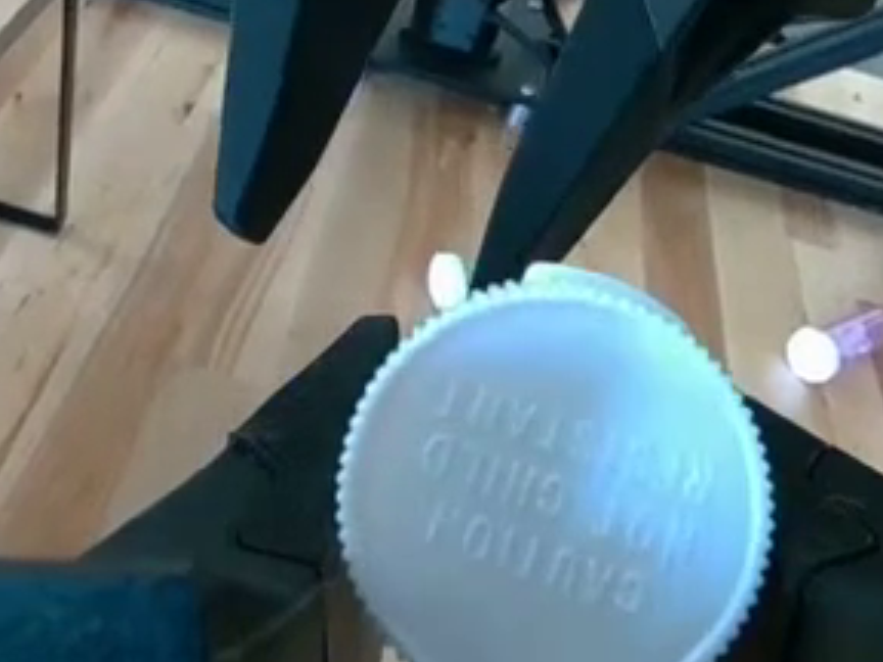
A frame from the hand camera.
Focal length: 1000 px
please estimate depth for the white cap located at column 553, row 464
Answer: 6.3 centimetres.
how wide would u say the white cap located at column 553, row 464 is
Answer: 2.7 centimetres.
